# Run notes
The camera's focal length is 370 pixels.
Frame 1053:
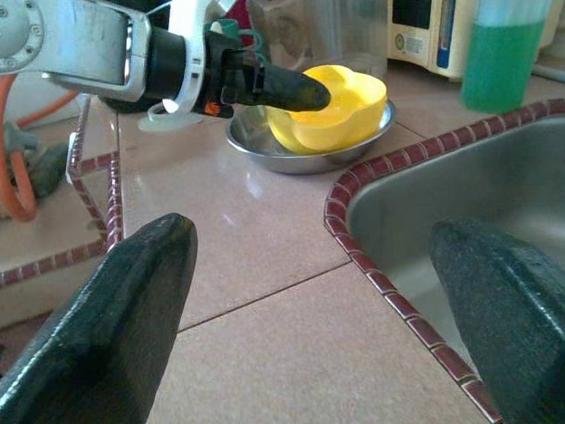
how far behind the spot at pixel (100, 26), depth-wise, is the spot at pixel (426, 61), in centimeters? ~19.6 cm
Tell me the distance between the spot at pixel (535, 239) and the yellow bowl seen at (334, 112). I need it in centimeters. ~28.7 cm
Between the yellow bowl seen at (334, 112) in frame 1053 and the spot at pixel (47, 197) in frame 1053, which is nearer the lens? the yellow bowl seen at (334, 112) in frame 1053
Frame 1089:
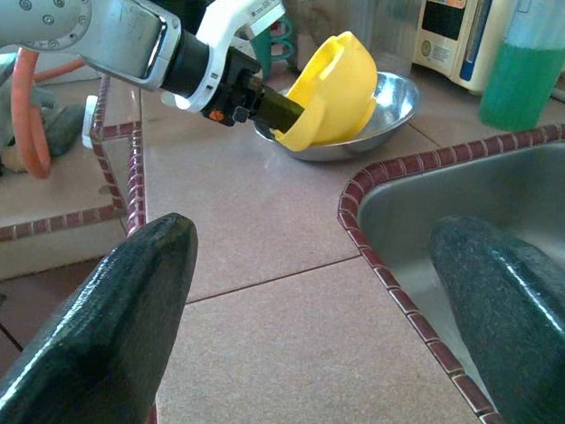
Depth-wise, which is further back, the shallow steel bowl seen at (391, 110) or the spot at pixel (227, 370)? the shallow steel bowl seen at (391, 110)
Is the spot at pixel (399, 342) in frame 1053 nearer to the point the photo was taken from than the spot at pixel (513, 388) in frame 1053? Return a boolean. false
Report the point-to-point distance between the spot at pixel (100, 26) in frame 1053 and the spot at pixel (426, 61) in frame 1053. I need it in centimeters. ~35.2 cm
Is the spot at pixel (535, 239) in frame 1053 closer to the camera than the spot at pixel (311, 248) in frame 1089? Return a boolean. false
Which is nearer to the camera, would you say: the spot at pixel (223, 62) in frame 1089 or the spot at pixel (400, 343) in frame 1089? the spot at pixel (400, 343) in frame 1089
